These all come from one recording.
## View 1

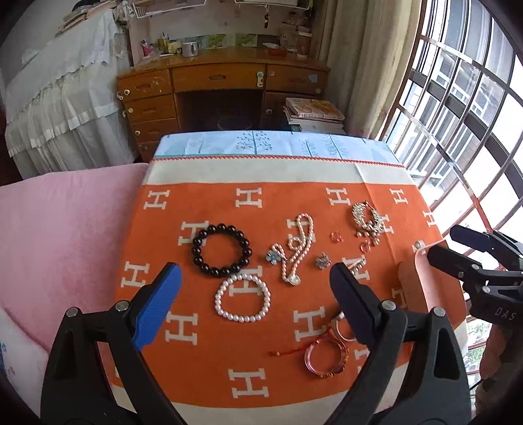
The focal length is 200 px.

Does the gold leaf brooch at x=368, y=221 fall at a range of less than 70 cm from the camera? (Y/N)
Y
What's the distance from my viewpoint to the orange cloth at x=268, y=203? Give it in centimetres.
35.4
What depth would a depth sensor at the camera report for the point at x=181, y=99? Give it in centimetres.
100.0
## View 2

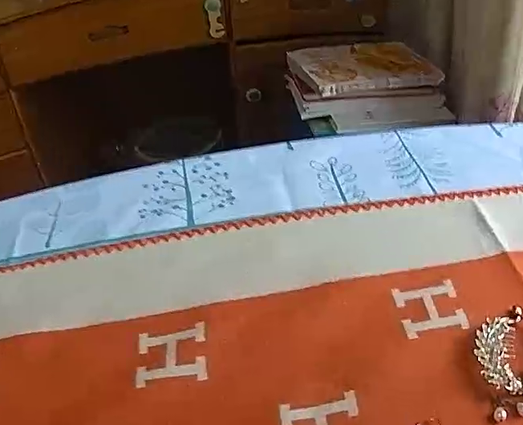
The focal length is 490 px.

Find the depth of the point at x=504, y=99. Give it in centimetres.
66.5
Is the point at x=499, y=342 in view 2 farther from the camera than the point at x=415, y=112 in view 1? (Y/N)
N
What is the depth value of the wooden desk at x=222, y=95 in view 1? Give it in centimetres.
104.0
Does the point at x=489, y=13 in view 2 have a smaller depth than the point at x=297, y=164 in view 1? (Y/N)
N
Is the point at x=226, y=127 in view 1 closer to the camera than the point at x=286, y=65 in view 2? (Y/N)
N
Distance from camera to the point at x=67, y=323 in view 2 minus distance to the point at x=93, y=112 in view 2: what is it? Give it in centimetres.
-92.8
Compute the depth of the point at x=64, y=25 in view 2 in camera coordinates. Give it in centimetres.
92.9
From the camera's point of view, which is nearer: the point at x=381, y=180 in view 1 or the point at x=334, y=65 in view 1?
point at x=381, y=180 in view 1
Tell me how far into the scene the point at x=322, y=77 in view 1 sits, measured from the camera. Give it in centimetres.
89.6
